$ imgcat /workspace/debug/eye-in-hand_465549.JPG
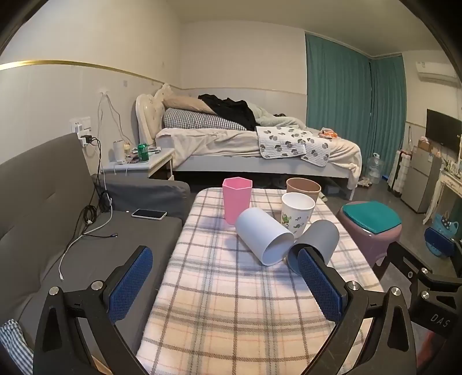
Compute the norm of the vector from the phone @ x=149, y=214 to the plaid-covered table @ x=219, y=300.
About 25.9 in.
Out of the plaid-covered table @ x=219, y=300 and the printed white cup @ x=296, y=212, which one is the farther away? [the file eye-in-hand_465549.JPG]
The printed white cup.
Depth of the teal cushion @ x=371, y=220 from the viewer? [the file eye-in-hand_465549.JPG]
About 18.3 in.
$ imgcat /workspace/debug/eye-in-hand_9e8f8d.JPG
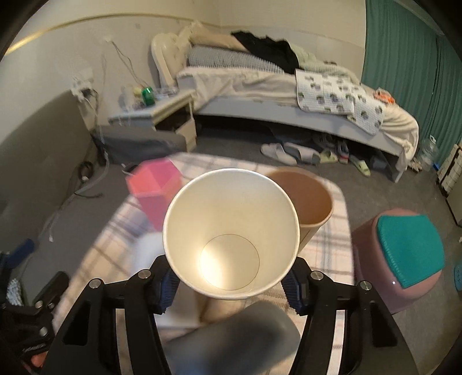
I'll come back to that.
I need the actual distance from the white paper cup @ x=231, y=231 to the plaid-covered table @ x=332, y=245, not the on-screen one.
About 7.2 in.
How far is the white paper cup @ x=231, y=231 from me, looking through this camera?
About 5.3 in.
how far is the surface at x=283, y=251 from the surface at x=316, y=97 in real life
About 46.9 in.
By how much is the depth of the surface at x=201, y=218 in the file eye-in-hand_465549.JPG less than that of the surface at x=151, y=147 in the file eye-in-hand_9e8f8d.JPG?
8.0 in.
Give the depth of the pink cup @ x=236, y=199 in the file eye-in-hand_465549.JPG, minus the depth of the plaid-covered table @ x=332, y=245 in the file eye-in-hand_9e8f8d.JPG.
5.6 in.
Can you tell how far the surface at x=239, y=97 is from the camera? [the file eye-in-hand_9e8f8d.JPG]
About 43.4 in.
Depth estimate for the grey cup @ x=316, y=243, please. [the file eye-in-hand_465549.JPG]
About 9.4 in.
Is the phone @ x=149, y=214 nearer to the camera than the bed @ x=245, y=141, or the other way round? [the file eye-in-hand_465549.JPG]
The phone.
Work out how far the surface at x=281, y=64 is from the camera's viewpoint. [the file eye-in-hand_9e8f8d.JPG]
About 39.8 in.
